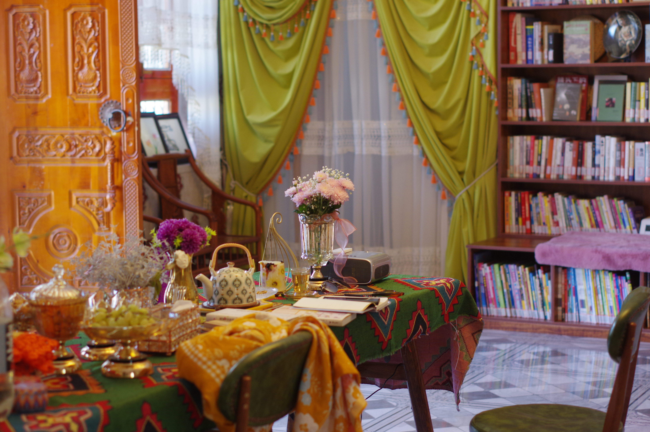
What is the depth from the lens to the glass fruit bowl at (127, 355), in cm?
298.5
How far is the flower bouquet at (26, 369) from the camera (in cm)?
267.0
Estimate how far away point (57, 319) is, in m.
2.954
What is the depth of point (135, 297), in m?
3.339
